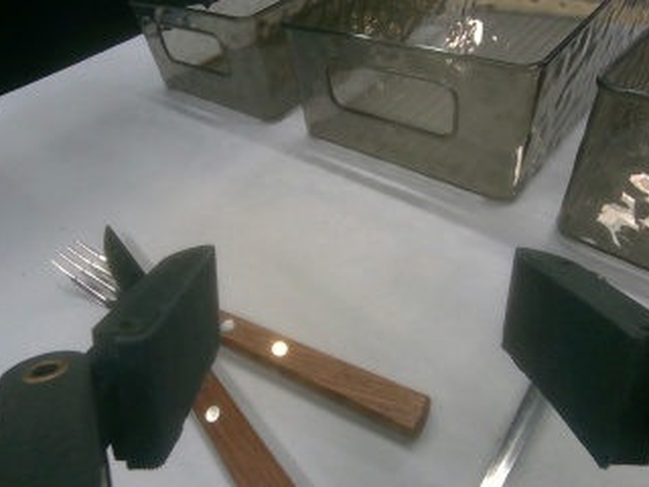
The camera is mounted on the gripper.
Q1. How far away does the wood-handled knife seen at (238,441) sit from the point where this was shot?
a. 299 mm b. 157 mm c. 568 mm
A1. b.

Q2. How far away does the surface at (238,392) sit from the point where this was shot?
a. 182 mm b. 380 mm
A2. a.

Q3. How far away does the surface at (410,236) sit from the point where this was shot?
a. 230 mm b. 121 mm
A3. a.

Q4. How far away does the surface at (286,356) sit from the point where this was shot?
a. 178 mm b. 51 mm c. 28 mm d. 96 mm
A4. a.

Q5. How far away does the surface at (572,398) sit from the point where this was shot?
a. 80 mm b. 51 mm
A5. a.

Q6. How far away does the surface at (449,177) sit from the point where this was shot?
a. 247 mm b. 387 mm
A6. a.

